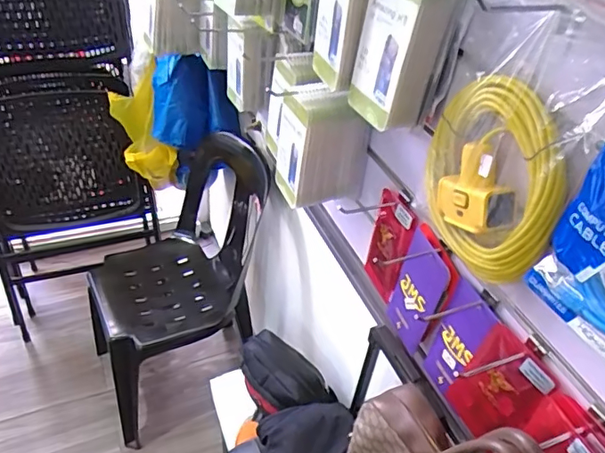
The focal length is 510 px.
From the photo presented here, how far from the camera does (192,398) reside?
1553mm

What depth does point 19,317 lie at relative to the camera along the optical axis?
1628mm

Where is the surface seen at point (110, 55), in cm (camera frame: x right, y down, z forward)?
(-49.9, -44.5, 134.8)

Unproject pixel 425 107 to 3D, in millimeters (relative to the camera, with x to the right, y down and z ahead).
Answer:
(141, -136, 589)

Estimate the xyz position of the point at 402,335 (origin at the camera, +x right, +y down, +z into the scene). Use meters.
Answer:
(0.142, 0.156, 0.730)

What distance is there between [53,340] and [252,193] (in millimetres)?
847

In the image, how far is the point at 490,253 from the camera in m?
0.516

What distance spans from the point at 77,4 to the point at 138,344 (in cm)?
82.4

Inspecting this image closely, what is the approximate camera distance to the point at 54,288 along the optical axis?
1.754m

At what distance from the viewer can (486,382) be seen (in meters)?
0.585

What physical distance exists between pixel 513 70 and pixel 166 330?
1044 millimetres

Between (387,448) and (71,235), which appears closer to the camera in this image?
(387,448)

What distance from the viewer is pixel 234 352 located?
1.688m

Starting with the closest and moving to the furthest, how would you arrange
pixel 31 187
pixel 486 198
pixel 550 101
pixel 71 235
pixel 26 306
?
pixel 550 101 → pixel 486 198 → pixel 31 187 → pixel 26 306 → pixel 71 235

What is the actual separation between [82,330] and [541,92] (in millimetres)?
1566

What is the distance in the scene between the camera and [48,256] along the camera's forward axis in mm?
1596

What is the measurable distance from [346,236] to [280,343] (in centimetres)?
37.8

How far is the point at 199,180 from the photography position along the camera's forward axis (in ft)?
4.967

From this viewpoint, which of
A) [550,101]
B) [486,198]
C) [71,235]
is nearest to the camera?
[550,101]

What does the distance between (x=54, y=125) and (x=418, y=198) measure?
112.1cm

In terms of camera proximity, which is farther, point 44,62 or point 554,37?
point 44,62

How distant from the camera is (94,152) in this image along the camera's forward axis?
4.835 ft
